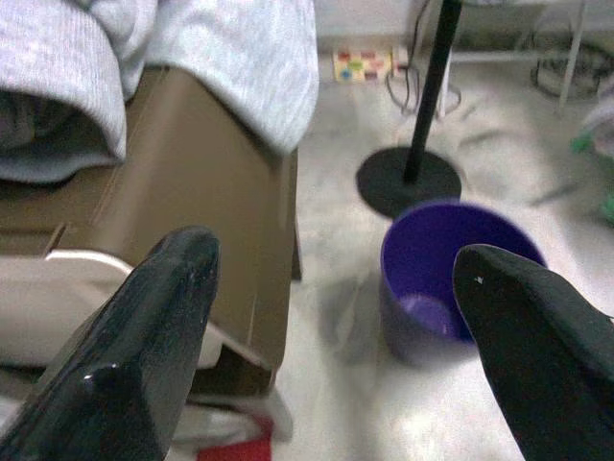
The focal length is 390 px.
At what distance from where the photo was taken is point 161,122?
0.212m

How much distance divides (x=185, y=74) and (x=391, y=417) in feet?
2.523

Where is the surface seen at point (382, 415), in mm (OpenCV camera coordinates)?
(149, 377, 793)

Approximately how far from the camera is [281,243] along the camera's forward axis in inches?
13.63

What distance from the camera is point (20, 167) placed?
0.565 feet

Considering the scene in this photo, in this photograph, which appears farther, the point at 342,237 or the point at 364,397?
the point at 342,237

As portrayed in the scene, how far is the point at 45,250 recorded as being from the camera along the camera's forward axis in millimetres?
161

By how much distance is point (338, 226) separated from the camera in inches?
41.04

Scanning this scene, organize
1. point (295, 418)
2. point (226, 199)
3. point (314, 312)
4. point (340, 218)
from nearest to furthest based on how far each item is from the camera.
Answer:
point (226, 199) → point (295, 418) → point (314, 312) → point (340, 218)

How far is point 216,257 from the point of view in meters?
0.096

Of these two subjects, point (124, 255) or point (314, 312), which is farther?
point (314, 312)

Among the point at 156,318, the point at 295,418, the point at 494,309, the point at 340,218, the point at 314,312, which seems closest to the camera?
the point at 156,318

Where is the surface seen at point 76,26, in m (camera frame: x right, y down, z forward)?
(-0.097, -0.085, 0.162)

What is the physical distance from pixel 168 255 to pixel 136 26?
0.549 feet

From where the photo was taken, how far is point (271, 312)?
0.304 m

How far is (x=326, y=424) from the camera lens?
2.581ft

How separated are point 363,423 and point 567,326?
81.8 cm

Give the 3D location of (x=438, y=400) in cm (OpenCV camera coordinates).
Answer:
(26.9, 35.2, 80.6)

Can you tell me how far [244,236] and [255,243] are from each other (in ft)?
0.057

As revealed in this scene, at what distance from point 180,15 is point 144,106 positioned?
0.077 metres

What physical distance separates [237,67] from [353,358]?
725 millimetres

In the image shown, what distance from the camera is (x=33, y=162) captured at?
172mm
